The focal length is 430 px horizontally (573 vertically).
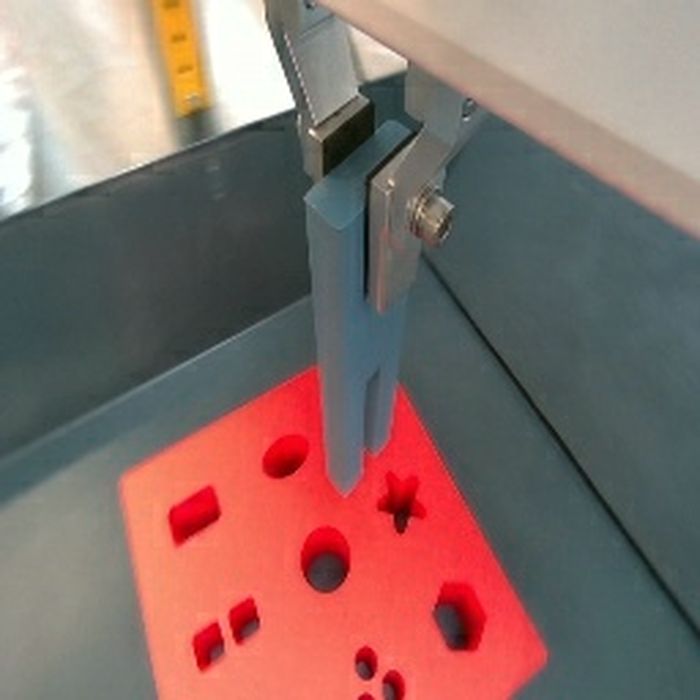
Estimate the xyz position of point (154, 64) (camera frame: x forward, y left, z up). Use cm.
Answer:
(39.1, 17.3, 19.8)

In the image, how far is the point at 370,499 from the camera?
32.4cm

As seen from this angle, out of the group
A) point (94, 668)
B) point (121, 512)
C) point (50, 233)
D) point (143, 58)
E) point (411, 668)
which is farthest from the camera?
point (143, 58)

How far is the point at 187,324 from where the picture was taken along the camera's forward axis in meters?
0.422

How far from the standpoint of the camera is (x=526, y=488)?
1.255 feet

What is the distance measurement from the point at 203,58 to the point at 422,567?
14.48 inches

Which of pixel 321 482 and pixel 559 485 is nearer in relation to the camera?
pixel 321 482

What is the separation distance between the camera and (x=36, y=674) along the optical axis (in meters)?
0.309

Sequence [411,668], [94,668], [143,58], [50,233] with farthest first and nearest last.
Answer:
1. [143,58]
2. [50,233]
3. [94,668]
4. [411,668]

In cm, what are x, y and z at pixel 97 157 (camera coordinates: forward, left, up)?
(40.5, 23.5, 13.9)

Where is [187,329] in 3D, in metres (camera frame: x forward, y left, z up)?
(0.425, 0.155, 0.015)

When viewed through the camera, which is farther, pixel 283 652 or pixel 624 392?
pixel 624 392

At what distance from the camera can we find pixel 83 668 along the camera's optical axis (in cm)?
31.1

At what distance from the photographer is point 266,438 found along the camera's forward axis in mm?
344

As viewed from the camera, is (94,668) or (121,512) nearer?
(94,668)

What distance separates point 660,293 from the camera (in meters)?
0.349

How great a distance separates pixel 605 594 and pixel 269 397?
0.300m

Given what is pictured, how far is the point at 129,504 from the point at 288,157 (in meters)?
0.263

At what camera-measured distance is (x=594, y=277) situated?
15.10 inches

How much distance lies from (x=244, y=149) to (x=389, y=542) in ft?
0.917

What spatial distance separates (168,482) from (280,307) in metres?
0.194

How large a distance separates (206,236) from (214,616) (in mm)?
245

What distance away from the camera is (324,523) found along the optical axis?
31.4 centimetres
